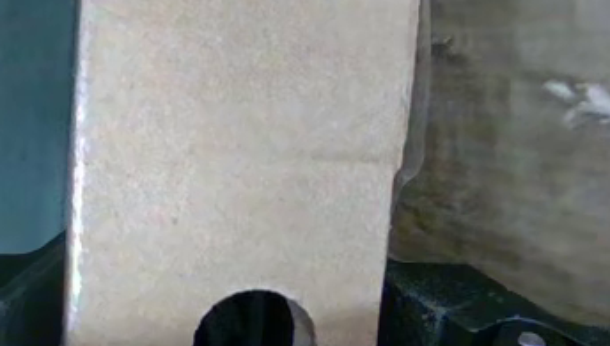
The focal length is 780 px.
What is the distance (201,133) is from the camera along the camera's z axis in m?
0.119

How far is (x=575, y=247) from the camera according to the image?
0.450ft

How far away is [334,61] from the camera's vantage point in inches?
4.88

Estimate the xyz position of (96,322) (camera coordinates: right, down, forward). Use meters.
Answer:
(-0.033, 0.023, 0.117)

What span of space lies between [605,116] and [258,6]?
0.185 ft

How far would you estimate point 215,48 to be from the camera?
11.8cm

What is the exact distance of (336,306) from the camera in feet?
0.422

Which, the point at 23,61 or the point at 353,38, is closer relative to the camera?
the point at 353,38

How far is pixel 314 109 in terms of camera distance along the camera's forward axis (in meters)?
0.124

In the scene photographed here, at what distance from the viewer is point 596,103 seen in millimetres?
131

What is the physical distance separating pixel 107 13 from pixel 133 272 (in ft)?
0.130

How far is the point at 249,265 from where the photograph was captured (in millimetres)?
123

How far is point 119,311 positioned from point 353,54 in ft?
0.179

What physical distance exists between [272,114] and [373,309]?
0.037m

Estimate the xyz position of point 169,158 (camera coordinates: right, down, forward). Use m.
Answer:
(-0.021, -0.002, 0.118)

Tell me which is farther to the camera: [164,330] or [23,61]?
[23,61]

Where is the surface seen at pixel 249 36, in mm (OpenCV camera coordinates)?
(-9, -21, 119)

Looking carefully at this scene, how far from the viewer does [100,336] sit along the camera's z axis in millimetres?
118
